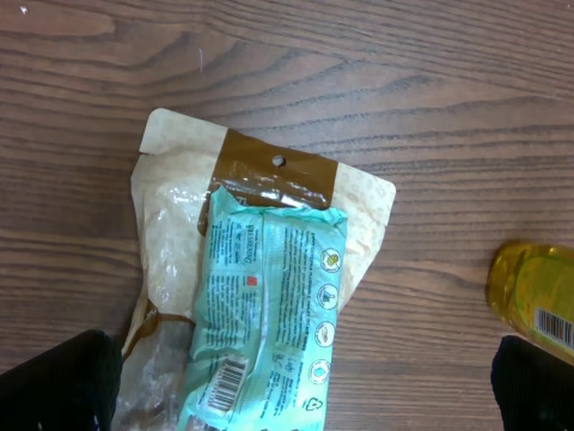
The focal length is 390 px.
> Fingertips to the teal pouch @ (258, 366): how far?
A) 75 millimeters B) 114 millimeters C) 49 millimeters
B
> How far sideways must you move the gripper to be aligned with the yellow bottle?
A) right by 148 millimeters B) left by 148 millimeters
A
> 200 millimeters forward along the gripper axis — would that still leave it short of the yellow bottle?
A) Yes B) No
B
